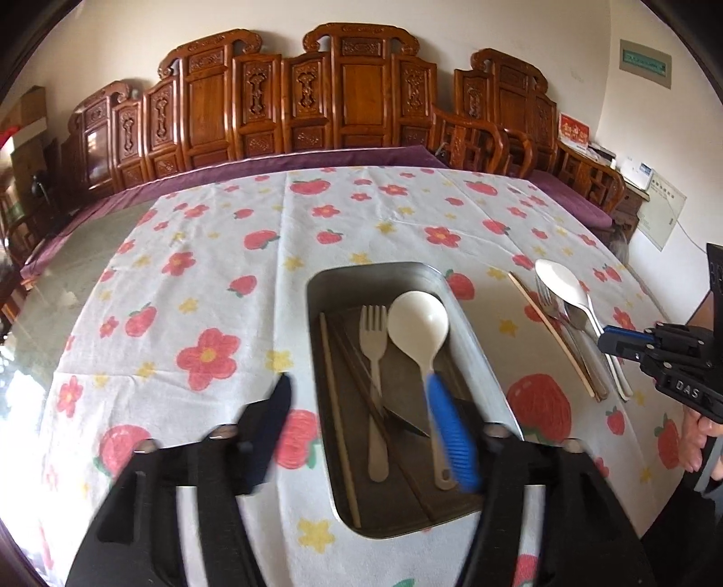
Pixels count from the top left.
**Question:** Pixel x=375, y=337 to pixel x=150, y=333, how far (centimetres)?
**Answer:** about 25.3 cm

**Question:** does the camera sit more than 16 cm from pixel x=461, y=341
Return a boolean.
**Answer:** true

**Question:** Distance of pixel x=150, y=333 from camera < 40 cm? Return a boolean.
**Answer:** true

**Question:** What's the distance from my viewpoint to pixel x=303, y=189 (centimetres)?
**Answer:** about 49.6 cm

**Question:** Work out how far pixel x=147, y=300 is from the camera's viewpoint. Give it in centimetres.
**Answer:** about 28.3 cm

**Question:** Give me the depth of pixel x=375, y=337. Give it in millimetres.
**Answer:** about 250 mm

